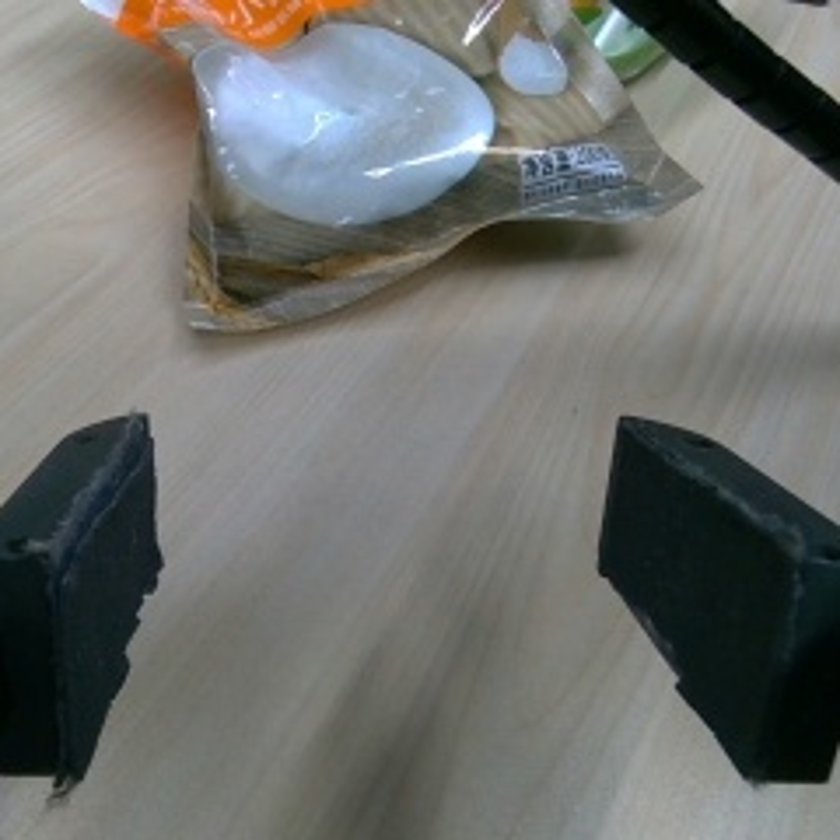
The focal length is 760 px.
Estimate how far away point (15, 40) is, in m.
0.319
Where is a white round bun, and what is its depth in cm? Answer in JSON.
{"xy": [344, 120], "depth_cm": 21.6}
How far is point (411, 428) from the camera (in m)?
0.190
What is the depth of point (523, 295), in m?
0.220
